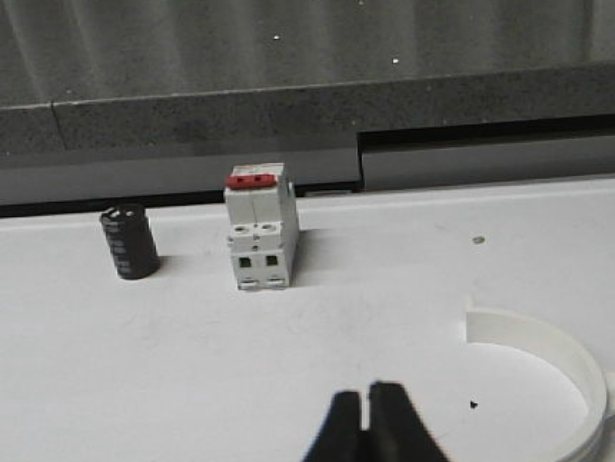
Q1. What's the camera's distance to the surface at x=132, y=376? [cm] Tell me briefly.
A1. Somewhere near 41.1 cm.

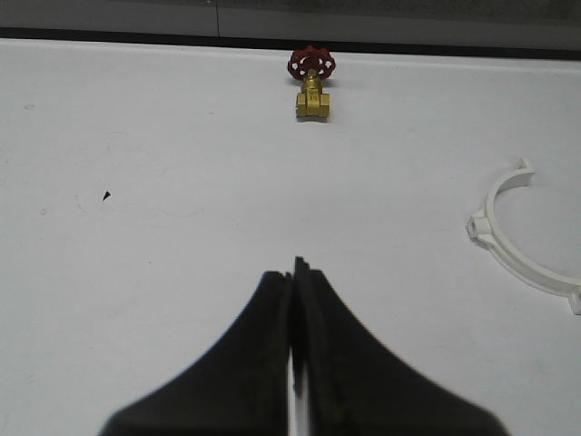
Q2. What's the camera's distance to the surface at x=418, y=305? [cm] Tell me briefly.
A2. Somewhere near 35.0 cm.

